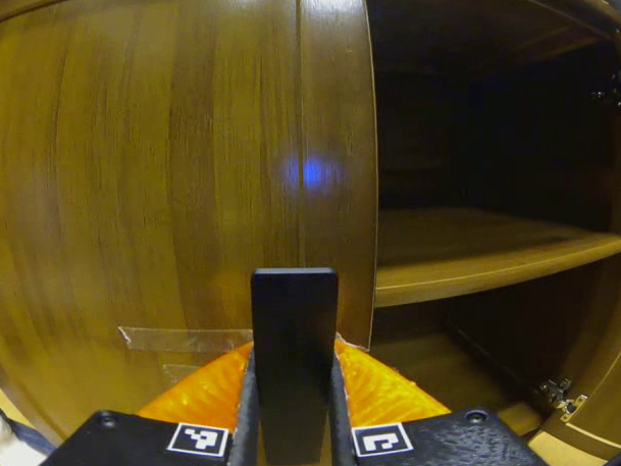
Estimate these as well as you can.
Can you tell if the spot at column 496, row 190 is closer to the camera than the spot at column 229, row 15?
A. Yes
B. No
B
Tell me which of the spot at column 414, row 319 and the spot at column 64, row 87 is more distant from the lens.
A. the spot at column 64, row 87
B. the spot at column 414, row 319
B
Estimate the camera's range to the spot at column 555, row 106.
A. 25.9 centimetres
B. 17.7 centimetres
A
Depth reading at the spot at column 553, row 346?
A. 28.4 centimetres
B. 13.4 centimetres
A
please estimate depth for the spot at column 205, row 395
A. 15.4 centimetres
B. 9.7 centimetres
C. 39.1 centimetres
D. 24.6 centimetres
B
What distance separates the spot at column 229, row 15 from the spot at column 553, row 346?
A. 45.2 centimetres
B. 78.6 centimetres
A
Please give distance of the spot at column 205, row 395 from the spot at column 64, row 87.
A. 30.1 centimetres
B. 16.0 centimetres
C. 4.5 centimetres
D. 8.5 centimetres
B
